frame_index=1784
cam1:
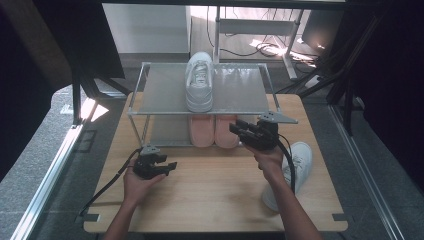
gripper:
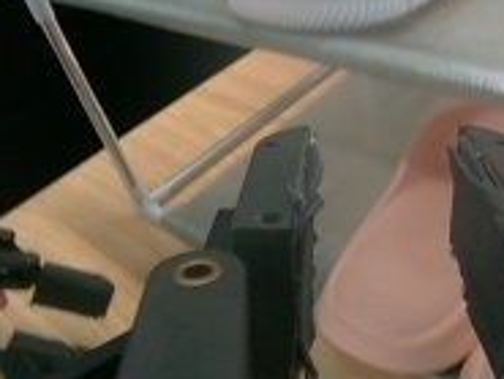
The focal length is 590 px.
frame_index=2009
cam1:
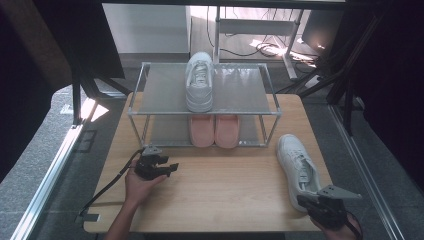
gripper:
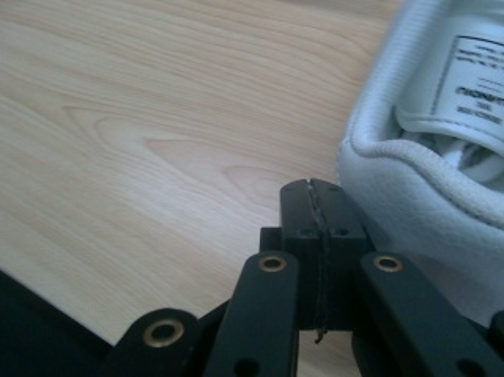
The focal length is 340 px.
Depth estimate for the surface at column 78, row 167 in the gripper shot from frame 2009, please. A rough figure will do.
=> 0.22 m.
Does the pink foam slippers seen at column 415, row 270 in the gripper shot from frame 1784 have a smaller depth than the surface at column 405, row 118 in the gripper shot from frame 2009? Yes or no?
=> No.
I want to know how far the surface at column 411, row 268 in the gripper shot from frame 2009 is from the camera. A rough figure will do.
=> 0.07 m.
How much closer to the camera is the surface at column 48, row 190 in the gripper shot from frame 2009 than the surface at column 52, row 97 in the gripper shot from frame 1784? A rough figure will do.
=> 1.08 m.
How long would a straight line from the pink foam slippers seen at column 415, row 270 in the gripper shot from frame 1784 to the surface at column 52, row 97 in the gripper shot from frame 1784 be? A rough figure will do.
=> 1.13 m.
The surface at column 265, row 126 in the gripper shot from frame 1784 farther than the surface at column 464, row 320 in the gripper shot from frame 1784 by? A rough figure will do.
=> 0.24 m.
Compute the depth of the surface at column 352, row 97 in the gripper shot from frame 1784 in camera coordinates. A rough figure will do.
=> 0.50 m.
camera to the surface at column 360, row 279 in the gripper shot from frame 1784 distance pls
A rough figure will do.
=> 0.31 m.
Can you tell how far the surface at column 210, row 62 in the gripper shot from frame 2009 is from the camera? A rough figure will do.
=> 0.25 m.
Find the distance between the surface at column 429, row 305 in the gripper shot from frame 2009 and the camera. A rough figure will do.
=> 0.06 m.
